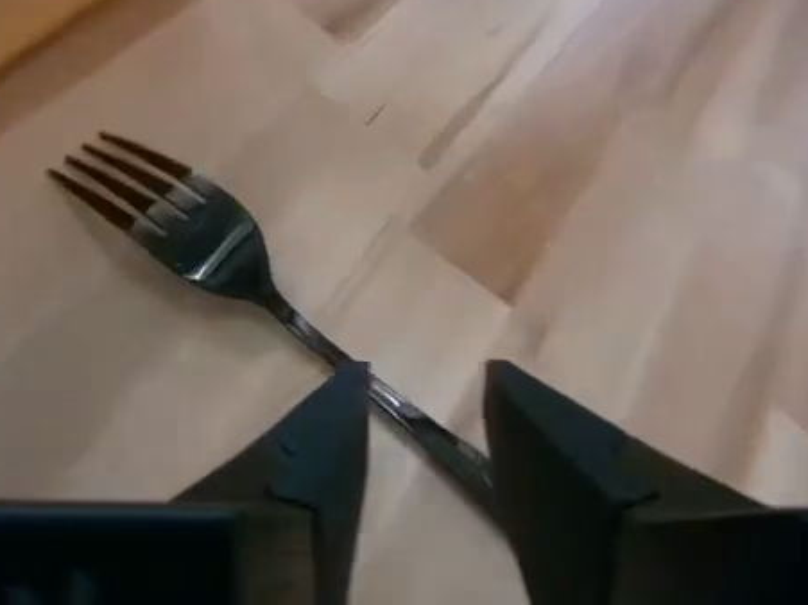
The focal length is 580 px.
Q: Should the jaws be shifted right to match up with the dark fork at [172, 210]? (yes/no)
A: no
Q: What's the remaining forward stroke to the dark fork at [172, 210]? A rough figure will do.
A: I'd say 0.05 metres.
